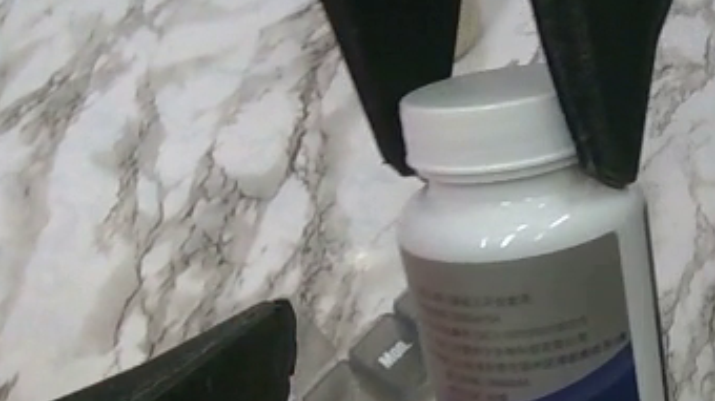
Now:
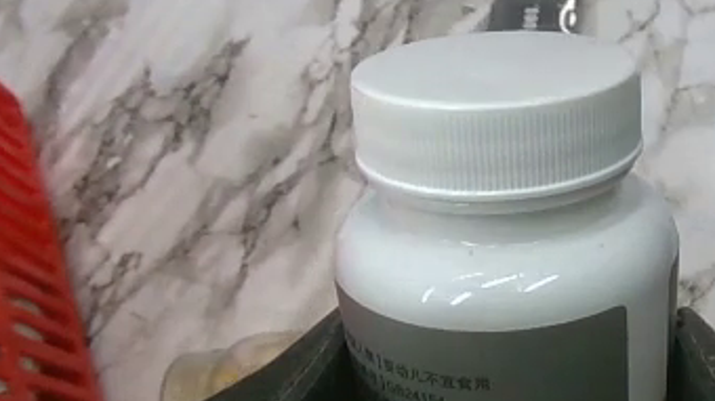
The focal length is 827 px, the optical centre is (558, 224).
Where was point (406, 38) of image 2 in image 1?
hidden
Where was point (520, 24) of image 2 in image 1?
hidden
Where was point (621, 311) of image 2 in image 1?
moved
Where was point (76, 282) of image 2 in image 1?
out of view
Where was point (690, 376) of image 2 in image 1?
on the gripper
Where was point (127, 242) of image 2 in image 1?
out of view
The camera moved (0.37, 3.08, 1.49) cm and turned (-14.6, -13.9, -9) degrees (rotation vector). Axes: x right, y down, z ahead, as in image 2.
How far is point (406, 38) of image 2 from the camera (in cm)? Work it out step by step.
Same point in image 1: hidden, so can't triangulate
Estimated depth ≈ 40.7 cm
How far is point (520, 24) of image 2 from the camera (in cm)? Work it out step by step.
Same point in image 1: hidden, so can't triangulate
Estimated depth ≈ 37.1 cm
